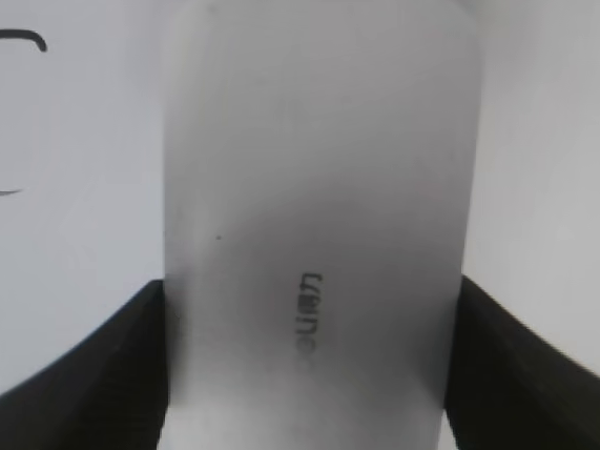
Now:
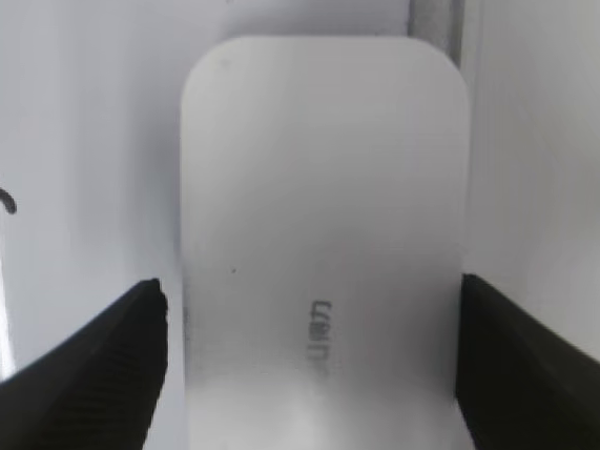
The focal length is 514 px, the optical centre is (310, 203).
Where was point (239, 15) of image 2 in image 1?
out of view
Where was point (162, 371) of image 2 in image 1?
on the gripper
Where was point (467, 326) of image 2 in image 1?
on the gripper
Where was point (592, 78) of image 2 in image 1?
out of view
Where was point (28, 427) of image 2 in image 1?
on the gripper
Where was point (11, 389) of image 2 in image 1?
on the gripper
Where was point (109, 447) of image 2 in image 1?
on the gripper
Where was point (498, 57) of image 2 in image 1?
out of view
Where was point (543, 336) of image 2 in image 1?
on the gripper
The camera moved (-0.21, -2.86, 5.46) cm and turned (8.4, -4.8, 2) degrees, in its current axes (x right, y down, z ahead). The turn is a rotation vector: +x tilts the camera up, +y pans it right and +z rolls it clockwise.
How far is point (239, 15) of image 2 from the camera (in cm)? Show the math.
Same point in image 1: out of view, so can't triangulate
Estimated depth ≈ 13.4 cm
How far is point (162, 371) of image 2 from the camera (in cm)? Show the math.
Same point in image 1: it moves with the camera, so can't triangulate
Estimated depth ≈ 11.6 cm
